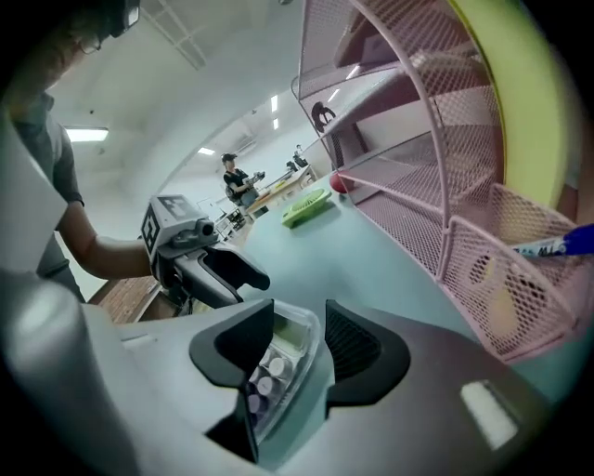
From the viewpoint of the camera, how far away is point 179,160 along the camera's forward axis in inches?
78.00

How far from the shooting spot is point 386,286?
0.434 feet

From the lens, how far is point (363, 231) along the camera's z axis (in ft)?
0.742

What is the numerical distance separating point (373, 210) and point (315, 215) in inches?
6.65

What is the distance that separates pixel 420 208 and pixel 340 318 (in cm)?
22.4

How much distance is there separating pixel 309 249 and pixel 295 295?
0.331 ft

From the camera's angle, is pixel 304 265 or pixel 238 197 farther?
pixel 238 197

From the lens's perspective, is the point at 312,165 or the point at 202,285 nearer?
the point at 202,285

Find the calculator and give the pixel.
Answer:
[276, 359]

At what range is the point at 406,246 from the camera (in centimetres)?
15.3

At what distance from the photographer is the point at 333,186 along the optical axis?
15.50 inches

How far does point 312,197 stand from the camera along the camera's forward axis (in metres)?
0.399

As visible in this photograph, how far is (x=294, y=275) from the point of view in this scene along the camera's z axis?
0.235 meters

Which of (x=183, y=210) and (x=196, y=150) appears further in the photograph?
(x=196, y=150)

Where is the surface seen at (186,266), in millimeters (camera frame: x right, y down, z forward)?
(-128, 40, 134)

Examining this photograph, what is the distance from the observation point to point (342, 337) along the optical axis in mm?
71

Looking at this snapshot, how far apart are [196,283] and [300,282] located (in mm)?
146

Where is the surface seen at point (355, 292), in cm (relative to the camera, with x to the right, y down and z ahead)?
(6.8, 7.1, 15.0)
